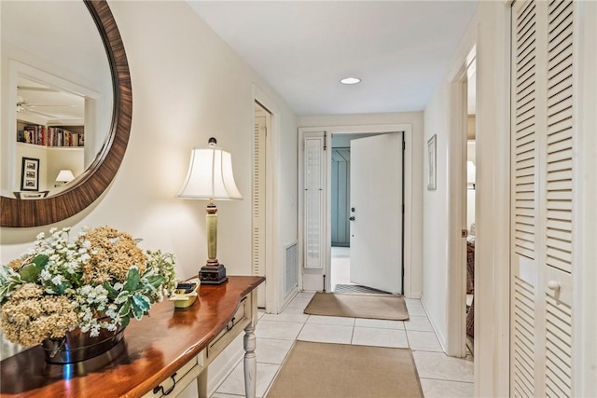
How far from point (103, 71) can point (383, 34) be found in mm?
1717

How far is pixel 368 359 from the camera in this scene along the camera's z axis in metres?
2.76

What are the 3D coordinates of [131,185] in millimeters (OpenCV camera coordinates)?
(-722, -56, 1587)

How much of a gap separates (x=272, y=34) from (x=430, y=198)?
2.35 m

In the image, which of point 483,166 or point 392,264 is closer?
point 483,166

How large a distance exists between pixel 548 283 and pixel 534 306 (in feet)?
0.55

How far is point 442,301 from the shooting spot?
121 inches

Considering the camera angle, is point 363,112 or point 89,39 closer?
point 89,39

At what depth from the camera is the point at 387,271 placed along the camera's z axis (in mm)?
4742

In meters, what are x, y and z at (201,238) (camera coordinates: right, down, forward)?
(-0.59, 0.24, 2.23)

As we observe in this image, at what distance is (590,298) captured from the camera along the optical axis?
98cm

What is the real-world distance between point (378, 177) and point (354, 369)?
2.78 m

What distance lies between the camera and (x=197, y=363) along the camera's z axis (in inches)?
47.9

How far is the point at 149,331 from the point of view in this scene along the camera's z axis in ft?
3.86

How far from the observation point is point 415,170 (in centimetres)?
453

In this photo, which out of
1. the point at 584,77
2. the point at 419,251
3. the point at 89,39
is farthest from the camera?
the point at 419,251

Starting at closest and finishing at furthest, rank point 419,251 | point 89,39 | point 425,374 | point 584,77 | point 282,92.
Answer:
point 584,77
point 89,39
point 425,374
point 282,92
point 419,251

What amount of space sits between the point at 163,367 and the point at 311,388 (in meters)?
1.68

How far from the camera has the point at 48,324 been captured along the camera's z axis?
80 centimetres

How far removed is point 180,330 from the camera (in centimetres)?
119

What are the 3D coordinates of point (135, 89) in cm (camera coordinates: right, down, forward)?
(-72, -48, 162)

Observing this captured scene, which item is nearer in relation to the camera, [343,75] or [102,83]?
[102,83]

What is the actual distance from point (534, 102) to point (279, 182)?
2.77 m
